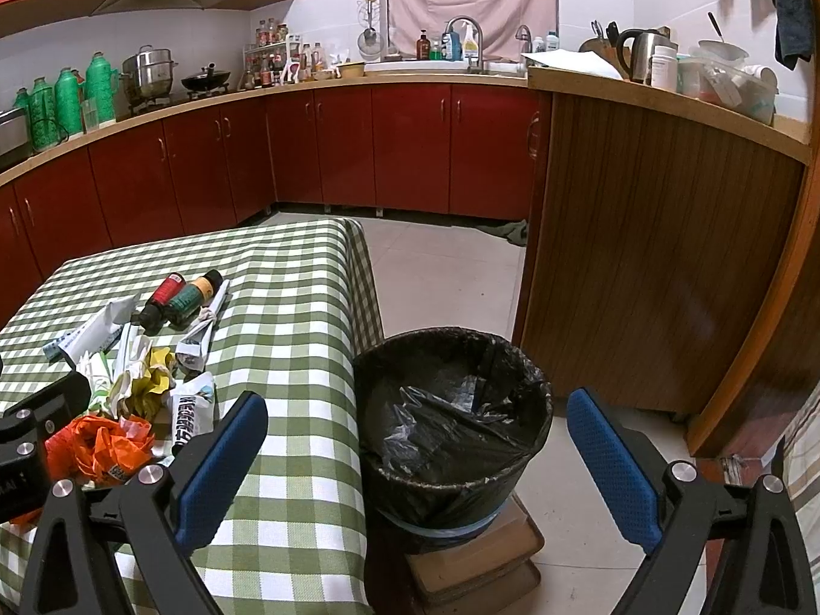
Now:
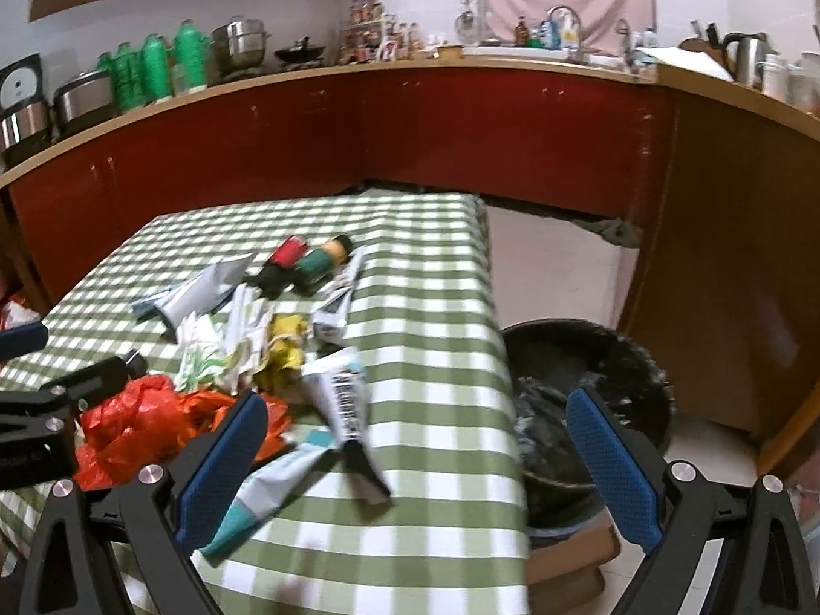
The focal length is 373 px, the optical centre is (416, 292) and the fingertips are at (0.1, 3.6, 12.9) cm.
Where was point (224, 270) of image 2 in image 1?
[114, 311]
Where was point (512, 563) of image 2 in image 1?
[335, 555]
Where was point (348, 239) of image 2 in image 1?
[218, 273]
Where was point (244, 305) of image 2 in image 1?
[129, 342]
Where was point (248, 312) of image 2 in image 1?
[131, 347]
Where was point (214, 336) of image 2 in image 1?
[104, 370]
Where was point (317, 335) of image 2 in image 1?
[181, 363]
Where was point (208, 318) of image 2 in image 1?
[99, 355]
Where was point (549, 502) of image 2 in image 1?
[430, 503]
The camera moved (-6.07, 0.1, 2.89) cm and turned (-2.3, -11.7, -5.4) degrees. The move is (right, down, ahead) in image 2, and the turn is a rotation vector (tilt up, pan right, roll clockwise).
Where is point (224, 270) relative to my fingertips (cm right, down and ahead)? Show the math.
In image 1: (114, 311)
Lens distortion: too large to triangulate
Estimated depth ≈ 28.4 cm
Right of the camera ≈ -16.2 cm
Down from the camera ≈ -1.8 cm
From the fingertips = (right, down, depth) - fingertips = (-16.2, -1.8, 28.4) - (0.1, 3.6, 12.9) = (-16.3, -5.4, 15.5) cm
Would closing now pinch that exact spot? no
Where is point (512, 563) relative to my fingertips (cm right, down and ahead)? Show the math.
In image 1: (335, 555)
Lens distortion: too large to triangulate
Estimated depth ≈ 12.4 cm
Right of the camera ≈ 4.1 cm
Down from the camera ≈ 11.6 cm
From the fingertips = (right, down, depth) - fingertips = (4.1, 11.6, 12.4) - (0.1, 3.6, 12.9) = (4.0, 8.0, -0.5) cm
Would closing now pinch that exact spot? no
